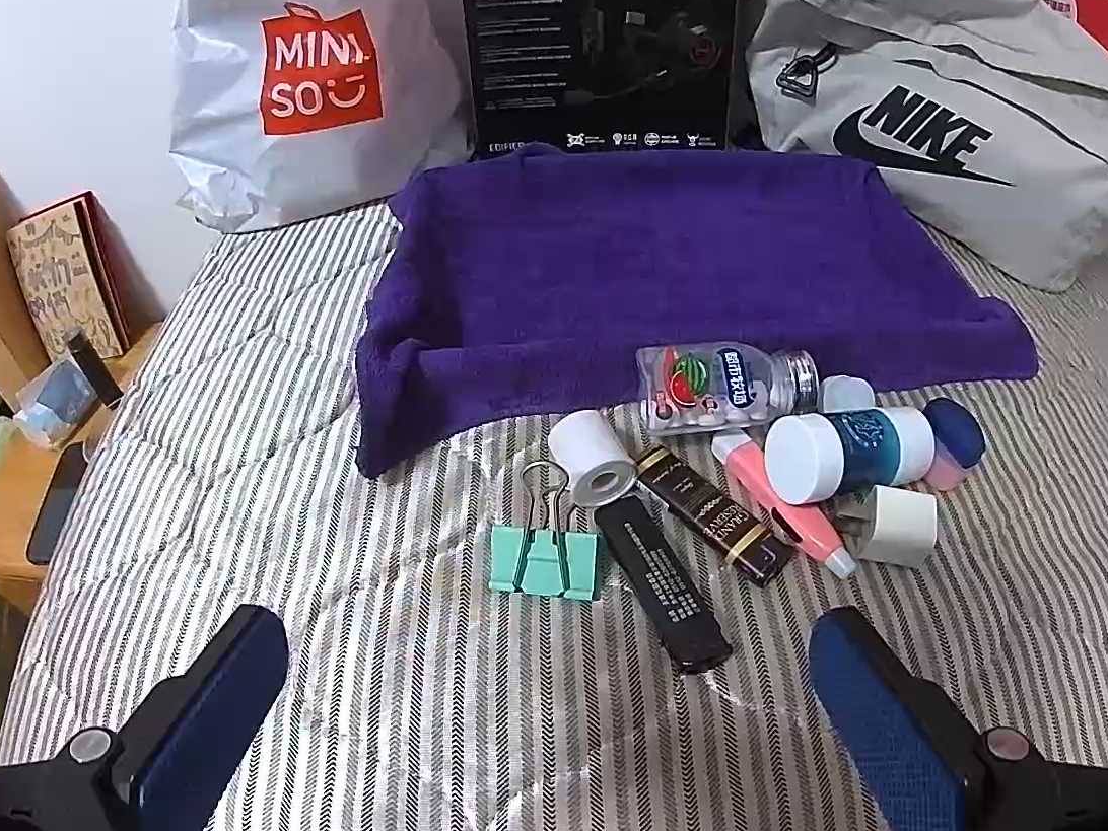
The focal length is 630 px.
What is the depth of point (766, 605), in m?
0.23
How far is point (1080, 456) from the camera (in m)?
0.26
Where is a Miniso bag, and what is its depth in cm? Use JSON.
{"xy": [314, 73], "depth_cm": 33.9}
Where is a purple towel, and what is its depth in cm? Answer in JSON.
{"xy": [528, 275], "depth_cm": 36.7}
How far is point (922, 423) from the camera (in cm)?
23.8
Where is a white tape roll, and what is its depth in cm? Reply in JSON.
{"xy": [584, 444], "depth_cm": 25.4}
